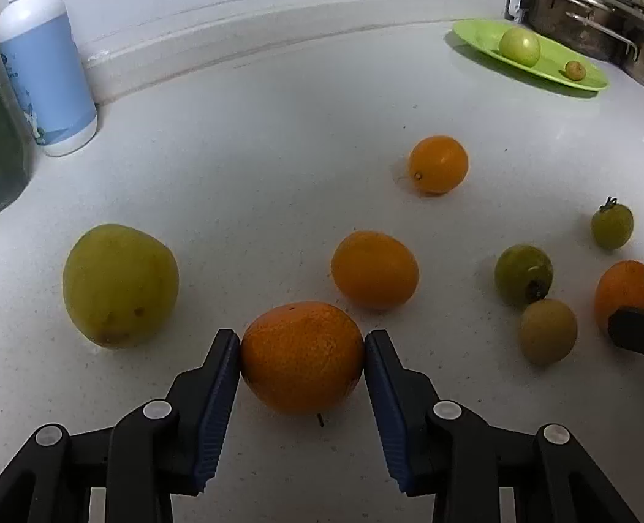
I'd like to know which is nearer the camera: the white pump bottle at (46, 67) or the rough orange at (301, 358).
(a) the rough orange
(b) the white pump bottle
a
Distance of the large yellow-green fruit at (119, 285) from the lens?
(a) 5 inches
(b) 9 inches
a
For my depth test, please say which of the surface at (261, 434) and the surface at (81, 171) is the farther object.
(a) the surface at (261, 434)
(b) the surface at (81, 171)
b
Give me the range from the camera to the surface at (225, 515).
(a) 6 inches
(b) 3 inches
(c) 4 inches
c
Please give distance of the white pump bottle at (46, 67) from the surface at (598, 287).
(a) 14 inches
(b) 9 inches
a
